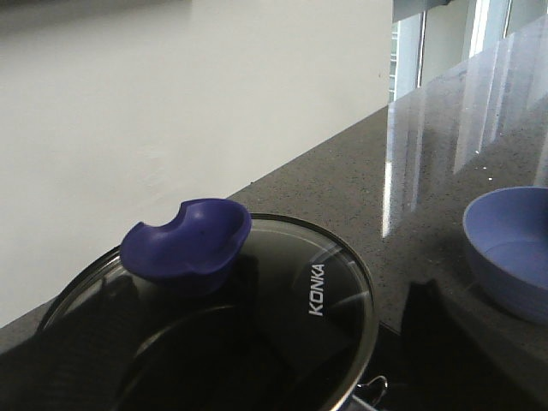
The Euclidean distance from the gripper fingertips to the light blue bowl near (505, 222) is 376 mm.
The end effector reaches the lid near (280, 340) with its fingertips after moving 4 mm to the right, 60 mm down and 58 mm forward.
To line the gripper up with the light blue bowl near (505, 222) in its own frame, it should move 230 mm to the right and 105 mm down.
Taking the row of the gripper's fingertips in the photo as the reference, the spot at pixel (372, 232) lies above it.
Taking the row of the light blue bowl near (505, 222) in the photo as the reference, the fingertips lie below it.
